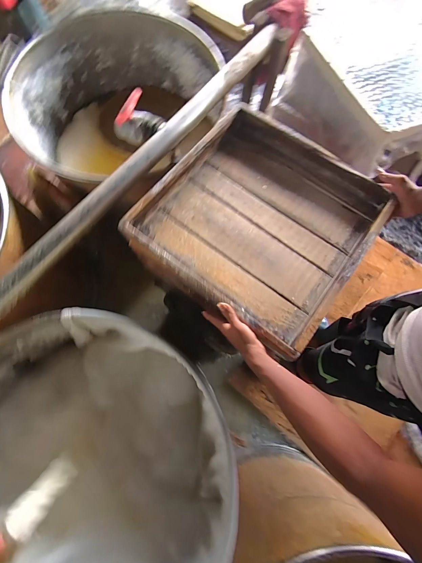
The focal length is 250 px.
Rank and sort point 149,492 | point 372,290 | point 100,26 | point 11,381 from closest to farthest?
point 149,492
point 11,381
point 100,26
point 372,290

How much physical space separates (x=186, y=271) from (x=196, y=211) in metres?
0.199

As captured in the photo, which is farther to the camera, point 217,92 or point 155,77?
point 155,77

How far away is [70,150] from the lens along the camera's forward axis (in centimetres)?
113.0

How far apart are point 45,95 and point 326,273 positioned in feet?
4.498

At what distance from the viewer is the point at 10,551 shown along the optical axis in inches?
20.58

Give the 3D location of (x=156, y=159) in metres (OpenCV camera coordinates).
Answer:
(-0.165, -0.373, 0.770)

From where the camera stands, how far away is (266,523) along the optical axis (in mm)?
673

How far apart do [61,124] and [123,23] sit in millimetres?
503

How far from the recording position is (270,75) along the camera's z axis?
3.414 ft

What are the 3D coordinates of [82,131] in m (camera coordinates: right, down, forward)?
(-0.592, -0.692, 1.161)

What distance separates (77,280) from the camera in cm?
123.2

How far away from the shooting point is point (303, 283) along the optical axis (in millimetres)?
629

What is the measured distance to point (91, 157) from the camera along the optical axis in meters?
1.166

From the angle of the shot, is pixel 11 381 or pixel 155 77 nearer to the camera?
pixel 11 381

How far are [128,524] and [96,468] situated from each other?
0.166m

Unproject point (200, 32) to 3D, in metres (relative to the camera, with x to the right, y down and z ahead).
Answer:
(-0.043, -1.001, 1.012)

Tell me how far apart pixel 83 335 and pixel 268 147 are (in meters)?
0.812

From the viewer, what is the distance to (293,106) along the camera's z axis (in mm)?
868

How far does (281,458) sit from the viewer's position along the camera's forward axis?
104.2 cm

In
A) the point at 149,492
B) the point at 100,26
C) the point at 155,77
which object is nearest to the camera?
the point at 149,492

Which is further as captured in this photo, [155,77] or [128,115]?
[155,77]

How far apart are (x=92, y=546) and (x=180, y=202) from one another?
0.933m
